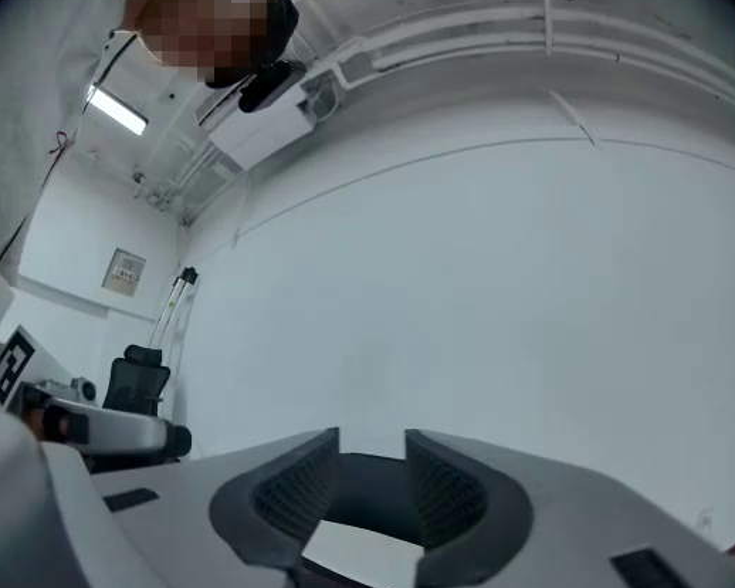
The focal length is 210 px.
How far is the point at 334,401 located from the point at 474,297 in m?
0.66

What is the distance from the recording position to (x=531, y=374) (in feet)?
1.73

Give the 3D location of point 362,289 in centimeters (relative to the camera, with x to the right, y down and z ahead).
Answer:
(-2.1, -2.2, 91.6)

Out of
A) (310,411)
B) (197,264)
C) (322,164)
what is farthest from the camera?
(197,264)

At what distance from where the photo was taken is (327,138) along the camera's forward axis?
1668 millimetres

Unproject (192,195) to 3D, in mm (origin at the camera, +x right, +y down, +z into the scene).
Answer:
(-2138, -1281, 2136)

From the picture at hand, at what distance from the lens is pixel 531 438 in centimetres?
45.2

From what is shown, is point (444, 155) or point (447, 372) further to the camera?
point (444, 155)

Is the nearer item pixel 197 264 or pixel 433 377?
pixel 433 377

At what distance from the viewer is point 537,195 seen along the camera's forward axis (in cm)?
72.4

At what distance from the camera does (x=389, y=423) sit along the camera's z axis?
0.65 m

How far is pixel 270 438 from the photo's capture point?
83.2 centimetres

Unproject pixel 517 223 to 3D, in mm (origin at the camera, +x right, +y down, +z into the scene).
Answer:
(571, -283, 723)

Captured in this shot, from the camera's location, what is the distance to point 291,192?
5.010 feet

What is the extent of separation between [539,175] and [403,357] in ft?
3.22

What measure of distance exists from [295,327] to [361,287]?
1.245 ft

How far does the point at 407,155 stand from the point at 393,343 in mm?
1051

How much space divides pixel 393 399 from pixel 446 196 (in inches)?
34.66

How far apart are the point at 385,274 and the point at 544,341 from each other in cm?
62.8

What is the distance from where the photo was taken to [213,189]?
6.941 feet

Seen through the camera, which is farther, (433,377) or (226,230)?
(226,230)

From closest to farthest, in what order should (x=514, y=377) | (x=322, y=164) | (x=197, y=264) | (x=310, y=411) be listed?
(x=514, y=377) < (x=310, y=411) < (x=322, y=164) < (x=197, y=264)

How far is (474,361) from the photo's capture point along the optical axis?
0.62 metres
